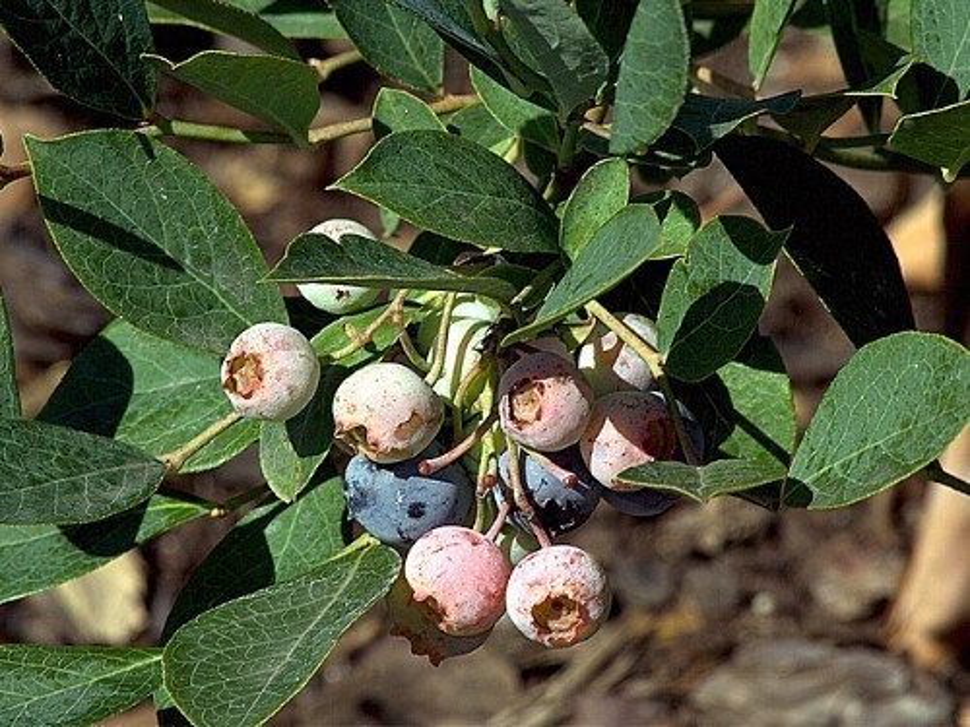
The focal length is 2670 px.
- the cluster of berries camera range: 29.7 centimeters
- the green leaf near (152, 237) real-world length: 3.7 centimeters
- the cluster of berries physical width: 5.0 centimeters
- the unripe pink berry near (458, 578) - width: 1.2 centimeters
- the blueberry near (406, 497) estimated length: 1.4 centimeters
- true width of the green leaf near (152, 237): 1.9 centimeters
